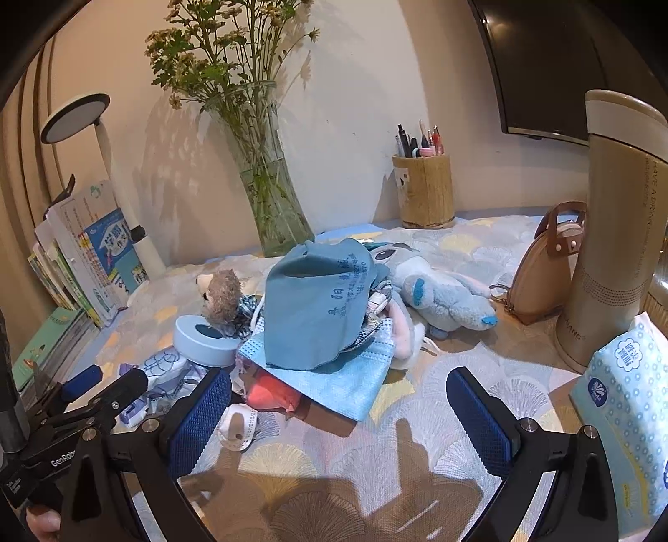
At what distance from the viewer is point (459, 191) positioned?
415 mm

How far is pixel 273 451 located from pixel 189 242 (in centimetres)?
51.2

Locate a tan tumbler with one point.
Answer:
(614, 234)

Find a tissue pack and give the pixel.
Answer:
[626, 409]

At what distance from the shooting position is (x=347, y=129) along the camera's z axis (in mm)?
368

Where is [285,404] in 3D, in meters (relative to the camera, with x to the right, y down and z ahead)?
(-0.035, 0.075, 0.162)

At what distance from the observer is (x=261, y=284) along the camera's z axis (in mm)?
347

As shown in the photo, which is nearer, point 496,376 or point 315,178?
point 496,376

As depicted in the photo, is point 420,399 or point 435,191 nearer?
point 420,399

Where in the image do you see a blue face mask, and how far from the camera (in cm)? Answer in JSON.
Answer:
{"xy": [334, 384], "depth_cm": 14.2}

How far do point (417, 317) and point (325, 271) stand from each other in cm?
7.7

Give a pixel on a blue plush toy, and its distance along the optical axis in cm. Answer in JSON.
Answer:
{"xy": [443, 292], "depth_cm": 17.8}

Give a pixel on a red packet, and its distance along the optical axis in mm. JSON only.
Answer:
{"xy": [272, 394], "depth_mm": 168}

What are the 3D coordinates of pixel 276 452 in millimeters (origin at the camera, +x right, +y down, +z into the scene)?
(-42, 110, 151)

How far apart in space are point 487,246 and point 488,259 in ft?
0.12

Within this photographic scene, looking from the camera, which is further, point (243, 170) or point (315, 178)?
point (315, 178)

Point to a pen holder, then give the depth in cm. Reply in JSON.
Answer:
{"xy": [426, 192], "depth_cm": 33.8}

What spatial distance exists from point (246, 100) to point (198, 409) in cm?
39.0

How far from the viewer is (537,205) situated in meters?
0.40

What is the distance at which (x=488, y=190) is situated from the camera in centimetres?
40.3

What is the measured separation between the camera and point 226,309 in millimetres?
206

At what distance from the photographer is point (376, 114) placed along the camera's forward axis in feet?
1.14

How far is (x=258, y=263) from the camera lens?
1.314ft
